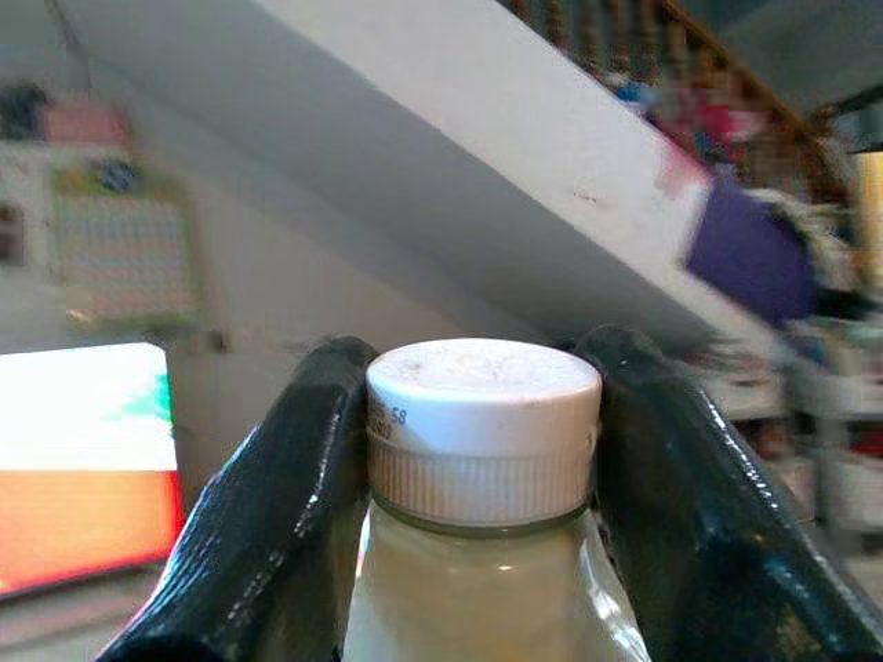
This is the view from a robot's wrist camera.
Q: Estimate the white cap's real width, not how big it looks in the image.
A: 0.031 meters.
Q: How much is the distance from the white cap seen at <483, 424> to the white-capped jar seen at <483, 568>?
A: 0.021 meters.
